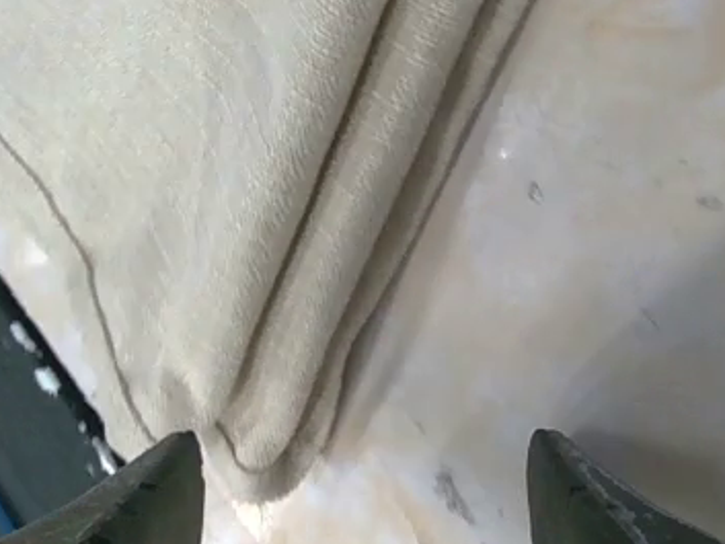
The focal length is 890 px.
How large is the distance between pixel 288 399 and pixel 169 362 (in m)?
0.043

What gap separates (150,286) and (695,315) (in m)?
0.135

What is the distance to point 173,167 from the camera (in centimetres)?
20.6

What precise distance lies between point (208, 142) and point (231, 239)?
29 mm

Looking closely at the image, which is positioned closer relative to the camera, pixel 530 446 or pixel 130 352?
pixel 530 446

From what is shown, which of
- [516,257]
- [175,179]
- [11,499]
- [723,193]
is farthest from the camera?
[11,499]

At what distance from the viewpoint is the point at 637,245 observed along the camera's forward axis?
13.4 cm

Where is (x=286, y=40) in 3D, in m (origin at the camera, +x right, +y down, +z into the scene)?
(-0.014, -0.043, 0.169)

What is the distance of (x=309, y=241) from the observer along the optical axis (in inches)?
6.69

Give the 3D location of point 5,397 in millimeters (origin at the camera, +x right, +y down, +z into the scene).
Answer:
(-110, 39, 274)

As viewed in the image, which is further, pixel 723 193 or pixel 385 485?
pixel 385 485

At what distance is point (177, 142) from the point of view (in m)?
0.204

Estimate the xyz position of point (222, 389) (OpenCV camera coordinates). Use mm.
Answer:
(-29, 25, 185)

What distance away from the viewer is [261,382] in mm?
182

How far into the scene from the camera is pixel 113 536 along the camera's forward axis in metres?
0.096

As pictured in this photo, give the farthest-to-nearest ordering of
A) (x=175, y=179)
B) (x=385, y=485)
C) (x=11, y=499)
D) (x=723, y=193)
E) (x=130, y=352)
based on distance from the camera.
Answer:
(x=11, y=499)
(x=130, y=352)
(x=175, y=179)
(x=385, y=485)
(x=723, y=193)

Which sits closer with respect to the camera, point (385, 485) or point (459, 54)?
point (459, 54)

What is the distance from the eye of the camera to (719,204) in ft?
0.412

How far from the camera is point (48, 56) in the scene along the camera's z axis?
23.4 cm

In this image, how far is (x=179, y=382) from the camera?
203 mm

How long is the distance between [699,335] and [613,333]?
0.045 feet

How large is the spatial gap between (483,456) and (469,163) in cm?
5.2

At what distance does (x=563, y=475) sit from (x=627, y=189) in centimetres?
4.5
